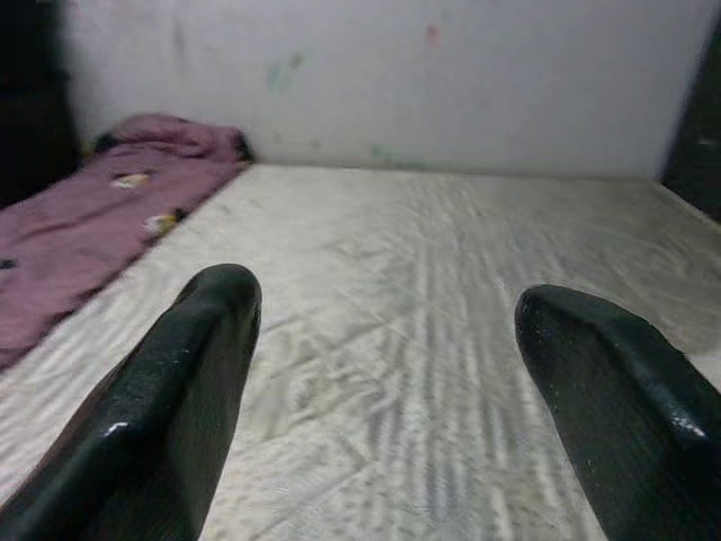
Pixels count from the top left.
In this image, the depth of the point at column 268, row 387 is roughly 613 millimetres.
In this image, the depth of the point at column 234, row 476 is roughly 496 millimetres.
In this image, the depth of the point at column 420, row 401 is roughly 592 millimetres.
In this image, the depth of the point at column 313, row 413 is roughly 574 millimetres.
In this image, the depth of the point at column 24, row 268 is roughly 850 millimetres.
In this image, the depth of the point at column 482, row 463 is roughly 512 millimetres.
